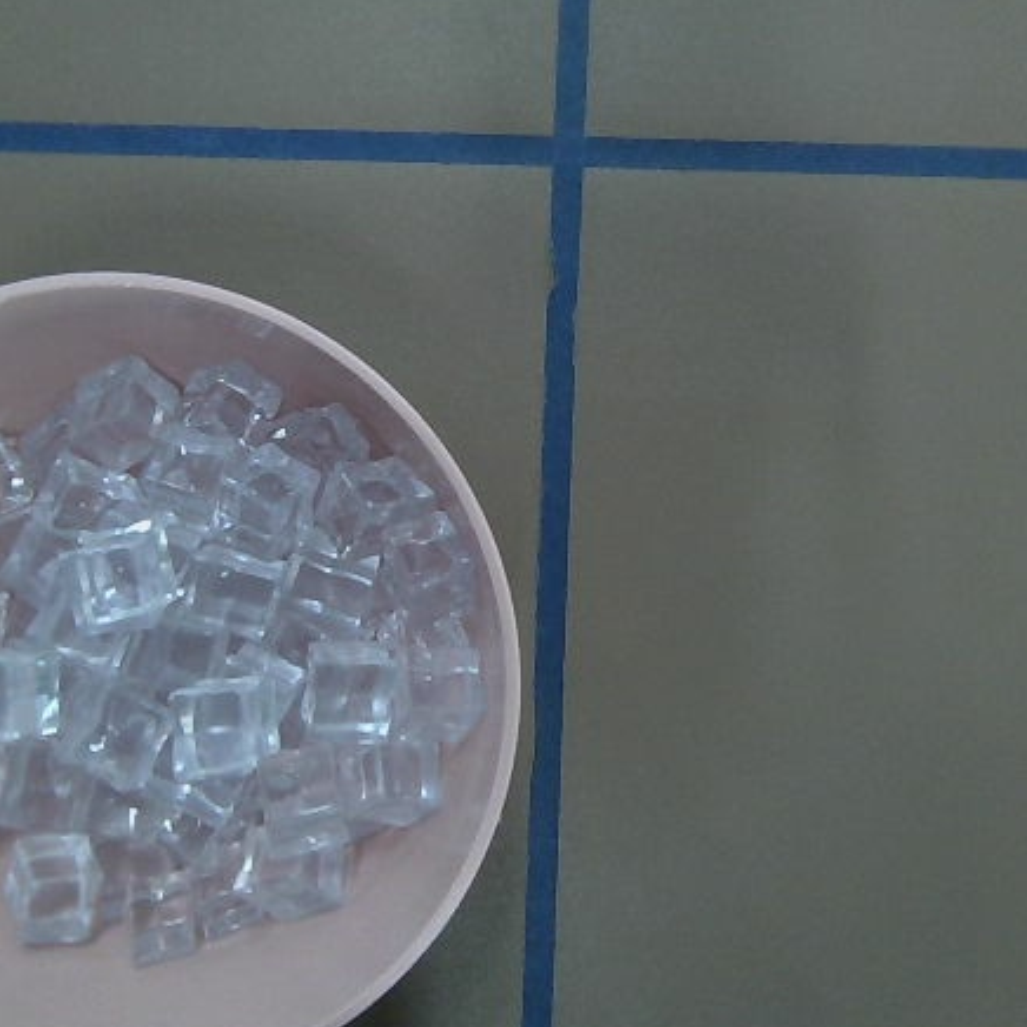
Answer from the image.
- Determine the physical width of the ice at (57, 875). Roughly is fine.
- approximately 0.03 m
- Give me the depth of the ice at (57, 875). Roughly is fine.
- approximately 0.31 m
